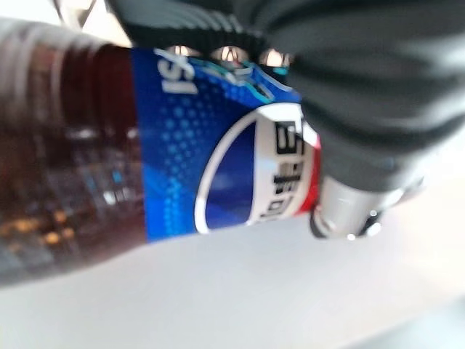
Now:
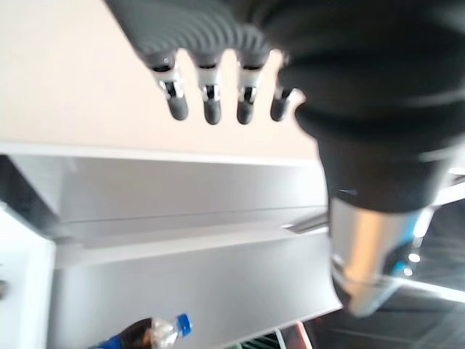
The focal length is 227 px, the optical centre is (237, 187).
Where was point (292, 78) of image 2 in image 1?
on the gripper
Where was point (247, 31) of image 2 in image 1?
moved
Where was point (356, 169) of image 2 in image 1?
on the gripper
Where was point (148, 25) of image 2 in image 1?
moved
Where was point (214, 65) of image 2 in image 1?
moved
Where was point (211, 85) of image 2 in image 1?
moved
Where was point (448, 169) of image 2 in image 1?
on the gripper
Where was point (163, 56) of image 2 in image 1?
moved
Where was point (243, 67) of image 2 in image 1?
moved
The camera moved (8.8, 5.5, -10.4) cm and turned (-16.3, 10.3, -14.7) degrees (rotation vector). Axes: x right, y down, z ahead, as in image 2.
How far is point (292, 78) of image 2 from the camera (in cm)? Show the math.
Match in image 1: it moves with the camera, so can't triangulate
Estimated depth ~ 6.4 cm
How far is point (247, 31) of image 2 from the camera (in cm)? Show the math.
Match in image 1: it moved, so can't triangulate
Estimated depth ~ 6.8 cm
